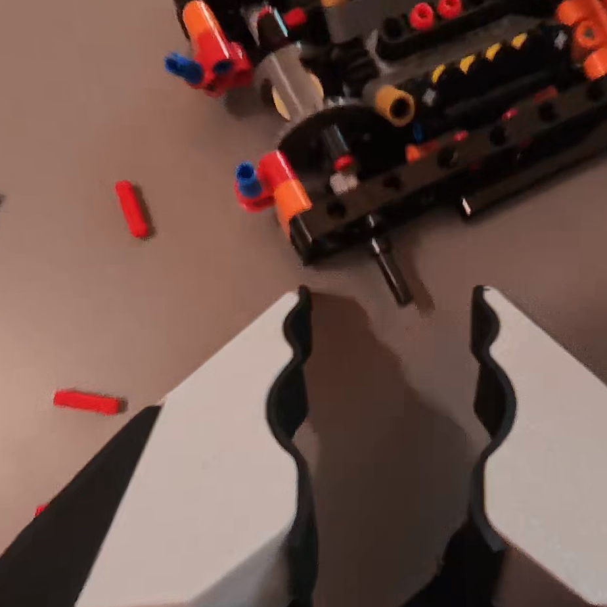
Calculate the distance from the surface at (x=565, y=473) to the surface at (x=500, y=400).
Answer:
2.3cm
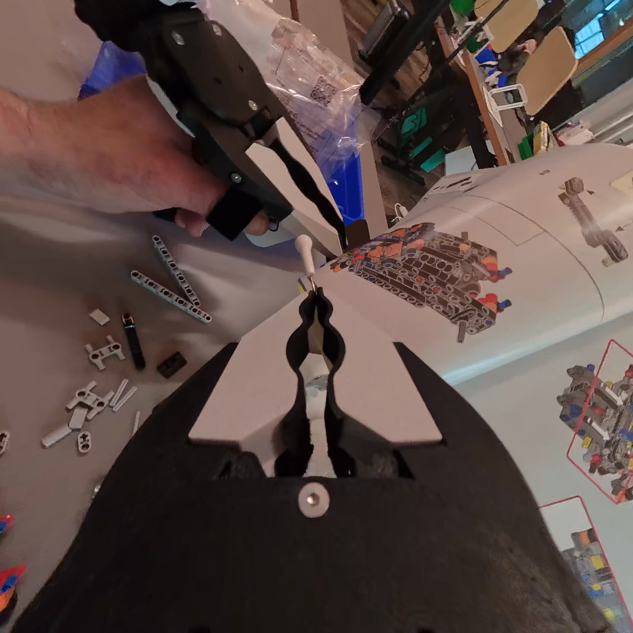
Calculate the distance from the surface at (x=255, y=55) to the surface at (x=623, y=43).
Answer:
842.7cm
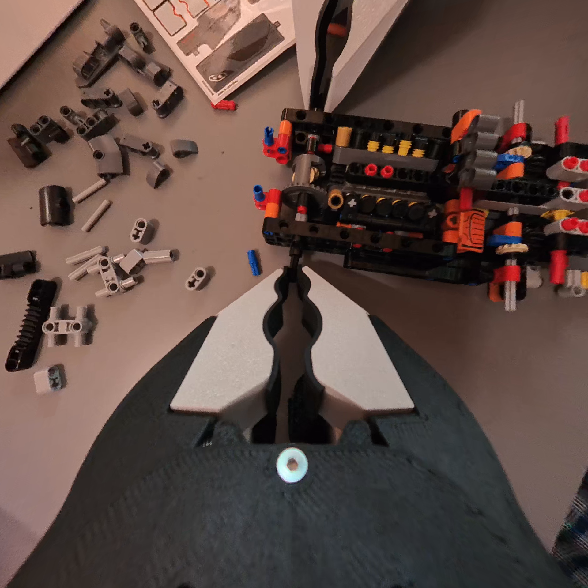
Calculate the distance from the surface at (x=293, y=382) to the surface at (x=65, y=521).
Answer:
11.3cm
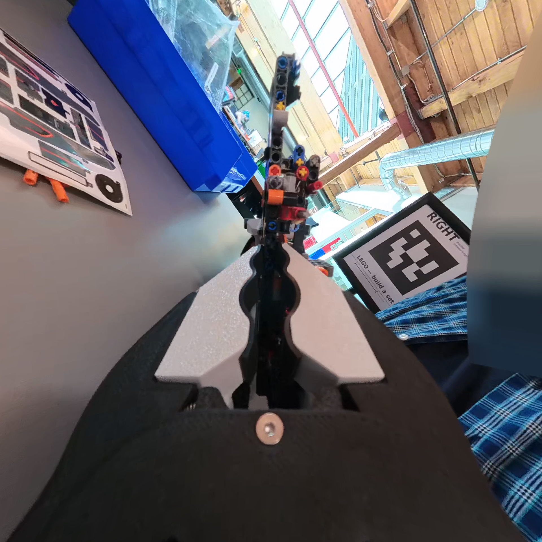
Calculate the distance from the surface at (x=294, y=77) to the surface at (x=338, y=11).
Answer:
625.9cm
